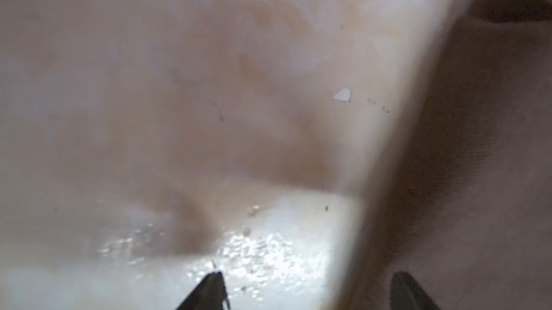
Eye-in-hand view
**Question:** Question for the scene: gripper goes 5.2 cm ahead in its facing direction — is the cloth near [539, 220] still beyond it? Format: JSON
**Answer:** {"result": false}

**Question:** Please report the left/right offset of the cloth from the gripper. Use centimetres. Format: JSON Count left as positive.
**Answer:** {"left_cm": -9.8}

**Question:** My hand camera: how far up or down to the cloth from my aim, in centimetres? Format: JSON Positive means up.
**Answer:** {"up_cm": 0.4}

